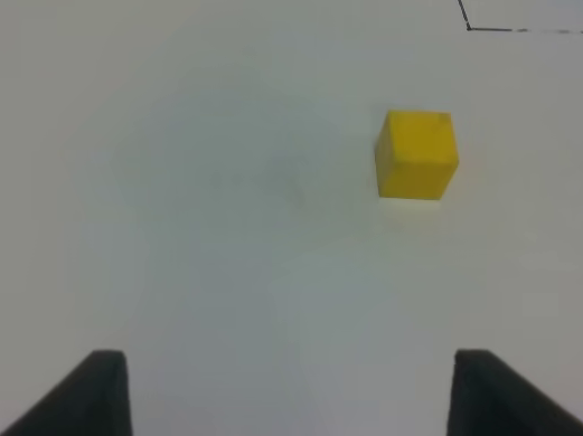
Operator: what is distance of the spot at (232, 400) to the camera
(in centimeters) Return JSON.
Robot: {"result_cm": 33.9}
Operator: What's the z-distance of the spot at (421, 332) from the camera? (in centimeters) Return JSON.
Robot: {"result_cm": 37.3}
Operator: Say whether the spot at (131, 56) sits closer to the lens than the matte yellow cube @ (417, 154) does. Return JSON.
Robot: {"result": false}
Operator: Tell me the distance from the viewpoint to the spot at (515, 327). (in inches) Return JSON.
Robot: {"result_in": 15.0}
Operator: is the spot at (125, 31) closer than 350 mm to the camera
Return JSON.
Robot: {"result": false}
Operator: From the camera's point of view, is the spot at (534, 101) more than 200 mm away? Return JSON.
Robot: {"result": true}
